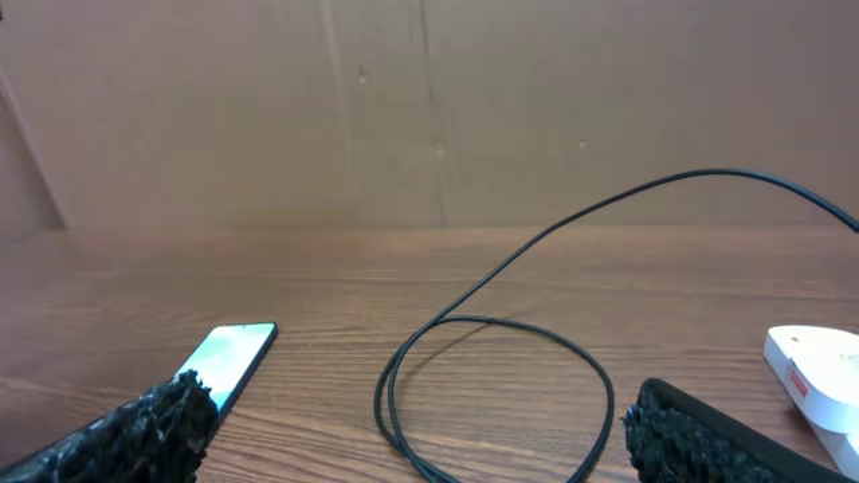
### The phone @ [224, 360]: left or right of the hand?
left

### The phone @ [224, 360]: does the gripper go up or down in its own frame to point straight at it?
down

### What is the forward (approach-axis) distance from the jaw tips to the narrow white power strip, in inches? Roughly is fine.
6 in

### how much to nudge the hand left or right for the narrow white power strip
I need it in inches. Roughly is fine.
10 in to the right

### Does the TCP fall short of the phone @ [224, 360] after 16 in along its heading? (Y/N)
N

